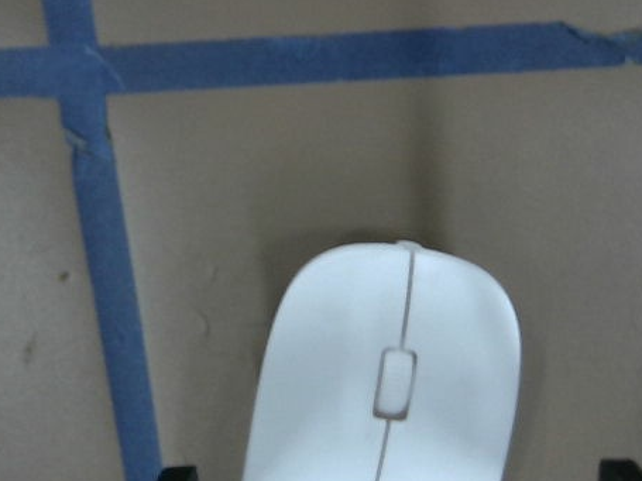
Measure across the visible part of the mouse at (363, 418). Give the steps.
True span ≈ 5.9 cm
Edges: (254, 399), (510, 444)
Span in the image = √((510 − 254)² + (444 − 399)²) = 260 px
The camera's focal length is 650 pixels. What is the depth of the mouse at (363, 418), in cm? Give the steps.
Distance = focal length × true span / span in the image = 650 × 5.9 / 260 = 14.8 cm
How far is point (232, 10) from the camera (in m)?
0.133
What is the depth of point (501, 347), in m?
0.145
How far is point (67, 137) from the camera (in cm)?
14.0
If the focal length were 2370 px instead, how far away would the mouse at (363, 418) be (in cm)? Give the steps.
Distance = focal length × true span / span in the image = 2370 × 5.9 / 260 = 53.8 cm
